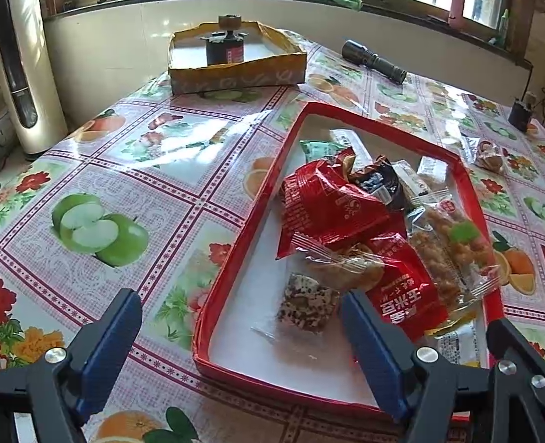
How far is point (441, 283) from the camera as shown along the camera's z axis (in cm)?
19.6

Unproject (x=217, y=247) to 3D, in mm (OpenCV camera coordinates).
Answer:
(-39, 19, 217)

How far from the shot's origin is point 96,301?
0.17 m

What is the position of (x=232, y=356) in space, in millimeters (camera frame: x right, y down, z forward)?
(-23, 80, 171)

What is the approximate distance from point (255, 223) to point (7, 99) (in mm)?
1954

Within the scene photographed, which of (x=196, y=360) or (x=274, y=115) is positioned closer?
(x=196, y=360)

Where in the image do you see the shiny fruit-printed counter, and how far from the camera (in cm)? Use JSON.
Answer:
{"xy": [105, 191], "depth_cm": 22.2}

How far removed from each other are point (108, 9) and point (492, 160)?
1.74 m

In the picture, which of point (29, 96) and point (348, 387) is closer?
point (348, 387)

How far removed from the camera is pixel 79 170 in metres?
0.23

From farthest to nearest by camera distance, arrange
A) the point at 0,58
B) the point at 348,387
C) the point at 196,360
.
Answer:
1. the point at 0,58
2. the point at 348,387
3. the point at 196,360

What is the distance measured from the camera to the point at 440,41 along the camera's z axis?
100.3 centimetres

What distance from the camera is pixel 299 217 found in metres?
0.20

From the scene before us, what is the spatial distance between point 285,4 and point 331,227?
125.6 cm

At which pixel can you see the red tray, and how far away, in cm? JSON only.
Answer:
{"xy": [245, 243], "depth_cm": 21.0}

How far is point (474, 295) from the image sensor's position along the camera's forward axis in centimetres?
18.7

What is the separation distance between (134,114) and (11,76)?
1.66m

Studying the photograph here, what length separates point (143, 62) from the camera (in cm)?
136.0

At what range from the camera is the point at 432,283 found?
0.561 ft
